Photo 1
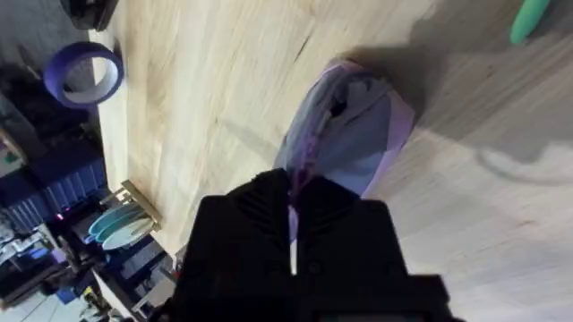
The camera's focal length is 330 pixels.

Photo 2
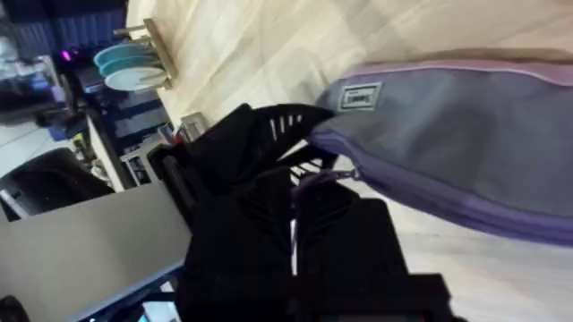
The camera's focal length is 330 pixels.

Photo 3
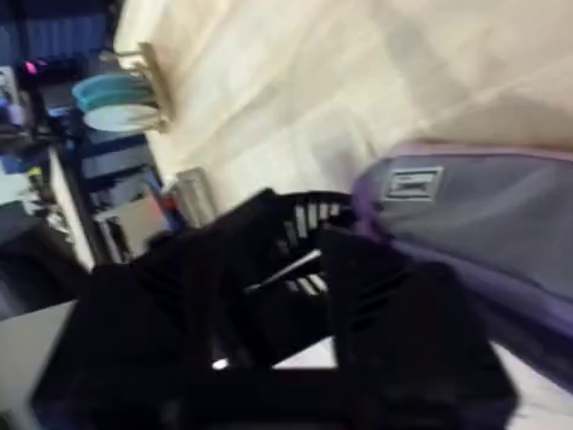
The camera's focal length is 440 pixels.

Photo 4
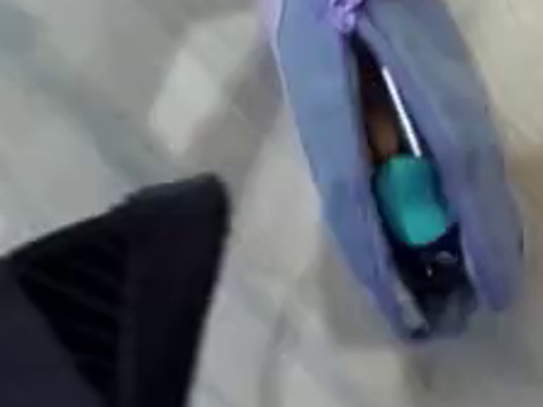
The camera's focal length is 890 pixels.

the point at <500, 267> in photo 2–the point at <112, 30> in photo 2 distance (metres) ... 4.165
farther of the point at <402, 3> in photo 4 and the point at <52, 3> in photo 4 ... point at <52, 3> in photo 4
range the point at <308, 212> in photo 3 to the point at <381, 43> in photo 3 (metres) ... 0.142
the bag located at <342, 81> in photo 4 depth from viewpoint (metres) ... 0.349
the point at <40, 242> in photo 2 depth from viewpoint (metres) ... 0.164
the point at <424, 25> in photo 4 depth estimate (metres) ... 0.363
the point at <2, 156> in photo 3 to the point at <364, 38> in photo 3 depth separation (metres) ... 4.875
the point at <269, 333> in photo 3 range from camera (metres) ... 0.226
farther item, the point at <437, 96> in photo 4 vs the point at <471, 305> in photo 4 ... point at <471, 305> in photo 4
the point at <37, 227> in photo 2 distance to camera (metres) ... 0.166
